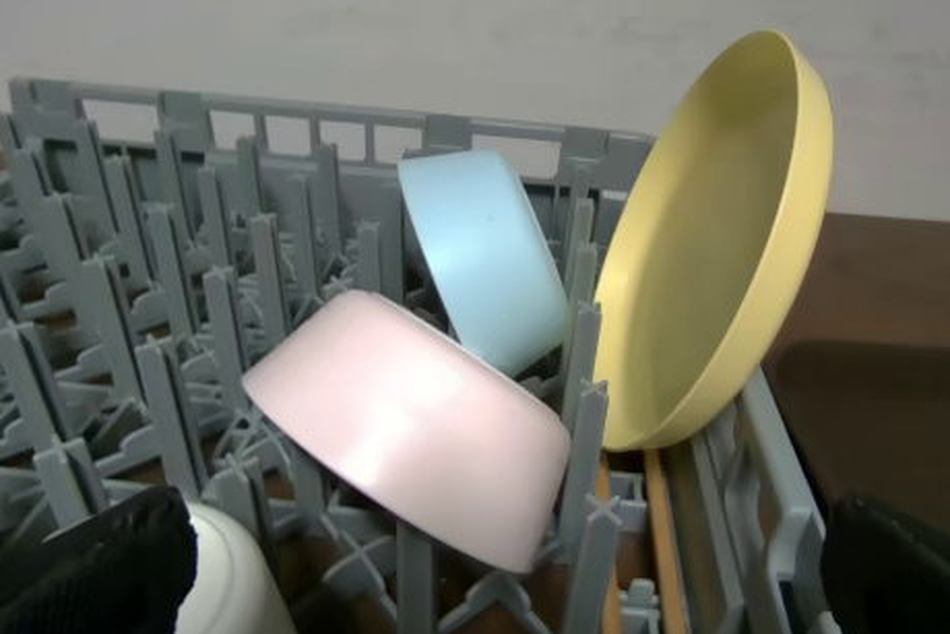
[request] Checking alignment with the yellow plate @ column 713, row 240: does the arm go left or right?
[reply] Right, judging by the image.
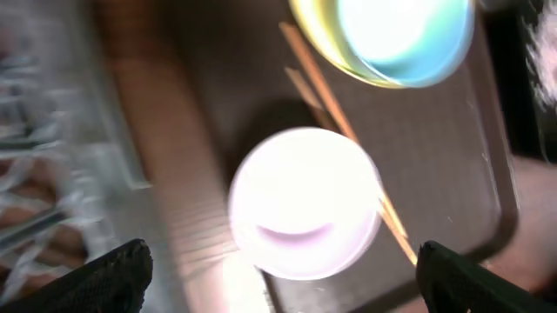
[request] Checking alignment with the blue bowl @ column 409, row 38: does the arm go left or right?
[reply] Right, judging by the image.
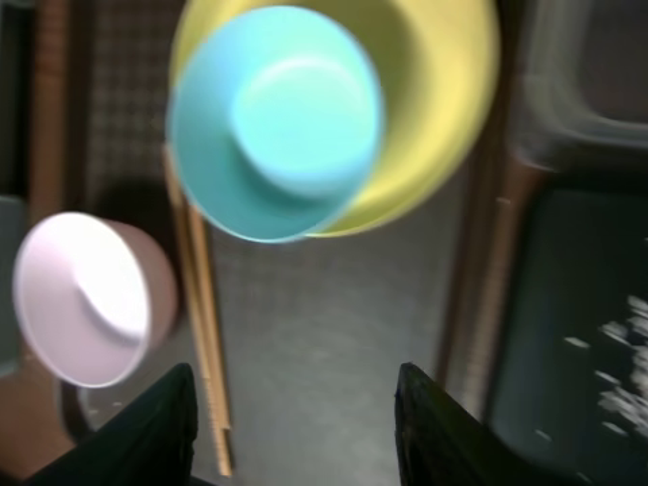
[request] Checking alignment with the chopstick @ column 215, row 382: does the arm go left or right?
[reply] Left, judging by the image.
